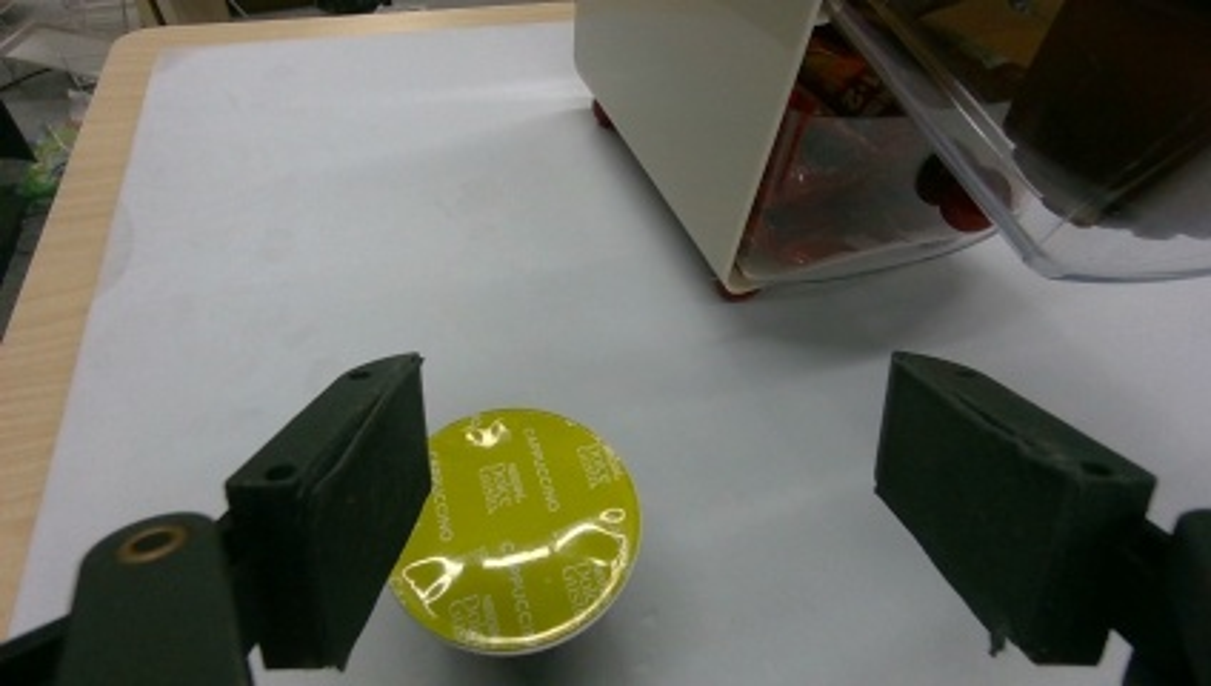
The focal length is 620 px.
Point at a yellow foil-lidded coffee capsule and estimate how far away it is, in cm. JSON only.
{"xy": [509, 573], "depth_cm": 11.9}
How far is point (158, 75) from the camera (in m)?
0.305
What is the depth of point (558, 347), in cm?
20.5
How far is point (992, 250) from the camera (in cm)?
25.8
